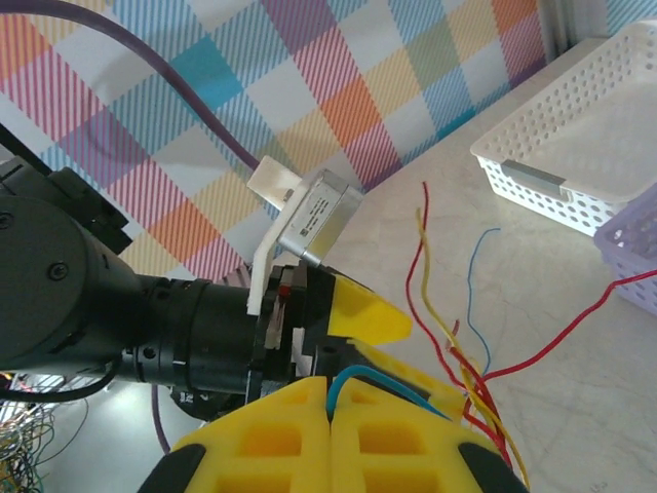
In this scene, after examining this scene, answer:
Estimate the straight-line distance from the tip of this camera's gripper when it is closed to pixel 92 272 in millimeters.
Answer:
95

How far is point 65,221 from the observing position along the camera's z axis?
13.9cm

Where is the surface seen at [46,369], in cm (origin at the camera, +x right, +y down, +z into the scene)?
(-9.5, 4.2, 13.8)

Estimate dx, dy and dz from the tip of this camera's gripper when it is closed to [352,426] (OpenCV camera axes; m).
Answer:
(0.003, -0.004, -0.024)

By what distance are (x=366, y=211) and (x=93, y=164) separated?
422 mm

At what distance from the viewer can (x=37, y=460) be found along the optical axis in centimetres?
62.6

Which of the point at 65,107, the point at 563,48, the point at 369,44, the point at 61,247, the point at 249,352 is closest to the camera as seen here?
the point at 61,247

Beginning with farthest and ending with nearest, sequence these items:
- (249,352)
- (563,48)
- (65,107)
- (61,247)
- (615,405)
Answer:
(563,48) → (65,107) → (615,405) → (249,352) → (61,247)

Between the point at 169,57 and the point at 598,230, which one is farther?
the point at 169,57

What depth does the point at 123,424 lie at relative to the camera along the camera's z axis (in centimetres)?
60.0

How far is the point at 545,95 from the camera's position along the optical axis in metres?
0.519

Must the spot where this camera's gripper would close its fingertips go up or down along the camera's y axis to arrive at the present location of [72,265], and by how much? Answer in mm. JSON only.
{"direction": "up", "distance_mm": 29}

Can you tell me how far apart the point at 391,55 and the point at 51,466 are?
2.760 ft

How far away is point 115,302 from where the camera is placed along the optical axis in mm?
154

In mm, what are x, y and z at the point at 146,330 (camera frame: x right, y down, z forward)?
(-84, 39, 189)

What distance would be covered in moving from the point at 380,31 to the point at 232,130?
11.21 inches

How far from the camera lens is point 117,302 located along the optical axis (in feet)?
0.511

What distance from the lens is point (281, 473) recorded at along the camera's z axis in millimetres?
59

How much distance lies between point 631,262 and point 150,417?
608 millimetres

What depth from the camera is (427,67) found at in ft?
2.287

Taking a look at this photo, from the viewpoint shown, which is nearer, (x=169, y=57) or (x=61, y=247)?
(x=61, y=247)

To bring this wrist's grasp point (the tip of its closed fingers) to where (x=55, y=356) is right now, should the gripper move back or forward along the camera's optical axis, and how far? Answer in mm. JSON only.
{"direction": "forward", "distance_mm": 41}

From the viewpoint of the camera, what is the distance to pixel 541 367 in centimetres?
36.9

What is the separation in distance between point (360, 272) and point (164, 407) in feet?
1.136

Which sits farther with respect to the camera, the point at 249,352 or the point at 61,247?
the point at 249,352

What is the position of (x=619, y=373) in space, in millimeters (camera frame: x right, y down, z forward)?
(248, 105, 335)

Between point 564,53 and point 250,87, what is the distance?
56.0 cm
